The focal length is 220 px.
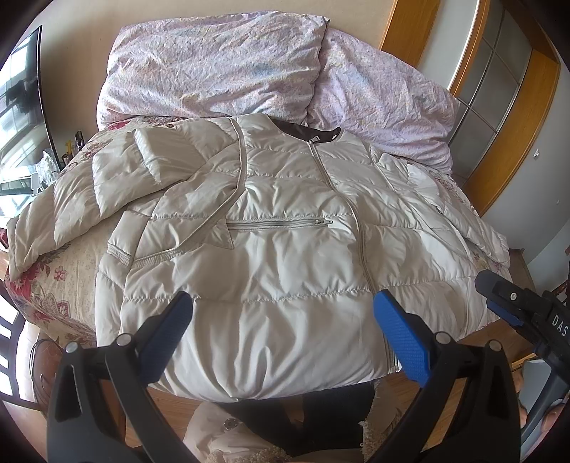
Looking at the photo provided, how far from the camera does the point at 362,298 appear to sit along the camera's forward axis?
207 millimetres

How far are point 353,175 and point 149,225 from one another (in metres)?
0.352

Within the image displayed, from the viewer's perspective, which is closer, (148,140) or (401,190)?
(148,140)

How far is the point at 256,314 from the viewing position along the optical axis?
18.4 cm

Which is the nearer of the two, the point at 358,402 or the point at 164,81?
the point at 358,402

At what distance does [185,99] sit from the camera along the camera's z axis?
1.402 ft

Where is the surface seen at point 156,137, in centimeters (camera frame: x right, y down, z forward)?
(-22.0, -16.4, 30.5)

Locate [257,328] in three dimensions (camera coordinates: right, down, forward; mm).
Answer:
(-22, 81, 172)

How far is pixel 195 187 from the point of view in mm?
280

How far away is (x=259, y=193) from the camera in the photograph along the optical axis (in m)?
0.275

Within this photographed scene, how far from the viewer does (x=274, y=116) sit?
0.492 m

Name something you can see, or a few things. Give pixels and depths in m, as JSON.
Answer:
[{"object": "cream quilted puffer jacket", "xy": [285, 249], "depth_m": 0.235}, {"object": "crumpled lilac duvet", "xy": [249, 71], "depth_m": 0.437}]

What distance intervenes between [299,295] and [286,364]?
0.228 feet

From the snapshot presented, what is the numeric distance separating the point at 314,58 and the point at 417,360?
2.082ft

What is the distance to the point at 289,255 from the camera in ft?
0.753

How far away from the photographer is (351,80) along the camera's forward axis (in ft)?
1.560

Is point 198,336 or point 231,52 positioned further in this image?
point 231,52

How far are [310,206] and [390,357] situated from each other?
0.202 metres
